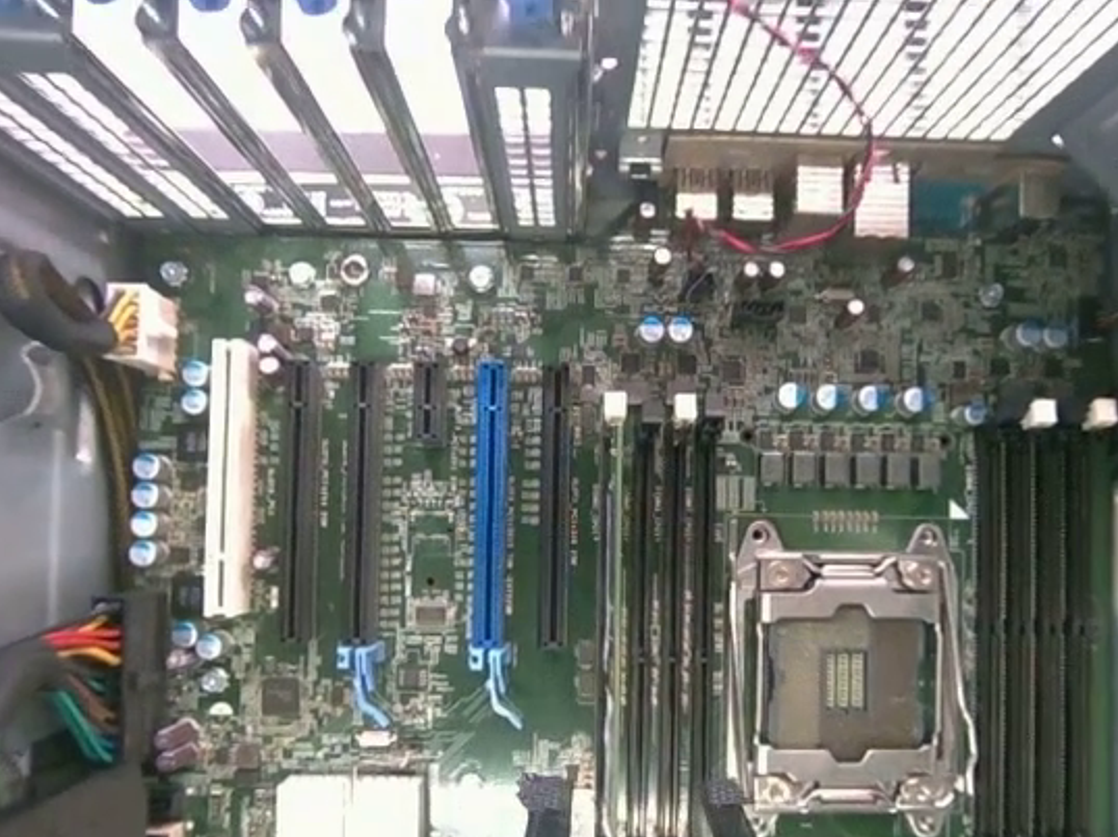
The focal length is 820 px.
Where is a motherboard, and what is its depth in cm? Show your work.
Location: (643, 520)
Opposite edges: (177, 618), (1105, 593)
Apparent span = √((1105 − 177)² + (618 − 593)²) = 928 px
True span ≈ 30.4 cm
Depth = focal length × true span / apparent span = 820 × 30.4 / 928 = 26.9 cm
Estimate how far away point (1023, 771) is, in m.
0.27
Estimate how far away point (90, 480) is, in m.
0.25
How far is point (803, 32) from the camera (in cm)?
18.6
